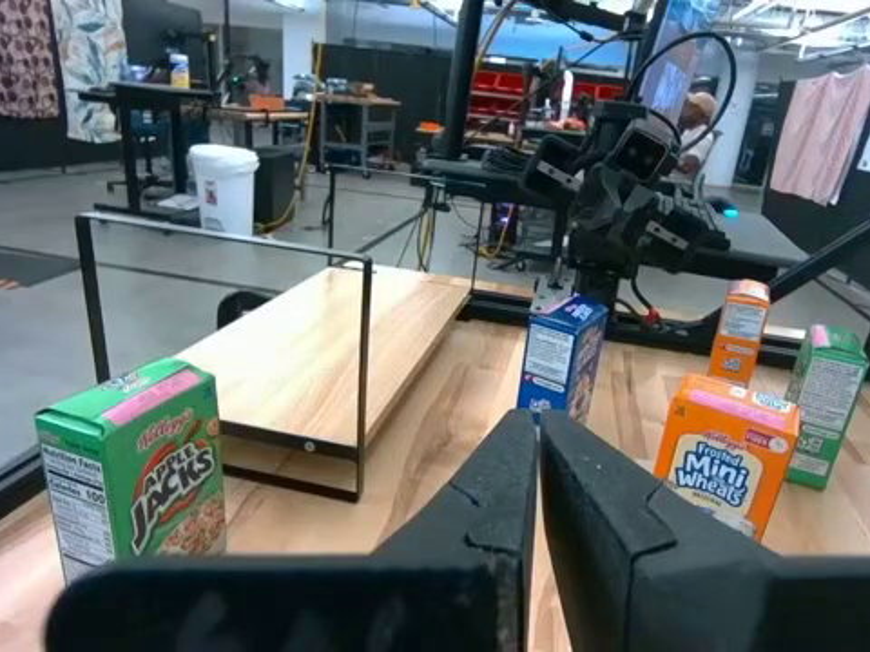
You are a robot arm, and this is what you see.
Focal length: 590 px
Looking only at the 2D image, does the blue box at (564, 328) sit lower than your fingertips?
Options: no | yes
no
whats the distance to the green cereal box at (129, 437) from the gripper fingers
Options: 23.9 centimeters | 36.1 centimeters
23.9 centimeters
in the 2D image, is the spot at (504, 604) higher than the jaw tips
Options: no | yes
no
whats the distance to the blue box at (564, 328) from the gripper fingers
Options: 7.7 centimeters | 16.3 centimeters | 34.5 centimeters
34.5 centimeters
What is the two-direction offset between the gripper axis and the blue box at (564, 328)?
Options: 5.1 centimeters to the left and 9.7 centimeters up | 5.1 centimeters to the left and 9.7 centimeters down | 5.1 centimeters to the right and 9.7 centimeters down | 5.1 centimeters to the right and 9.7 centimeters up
5.1 centimeters to the right and 9.7 centimeters down
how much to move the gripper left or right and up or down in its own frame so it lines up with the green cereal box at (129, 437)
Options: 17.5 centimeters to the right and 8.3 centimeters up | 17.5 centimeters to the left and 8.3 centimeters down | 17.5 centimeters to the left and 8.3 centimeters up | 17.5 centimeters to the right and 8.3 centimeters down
17.5 centimeters to the left and 8.3 centimeters down
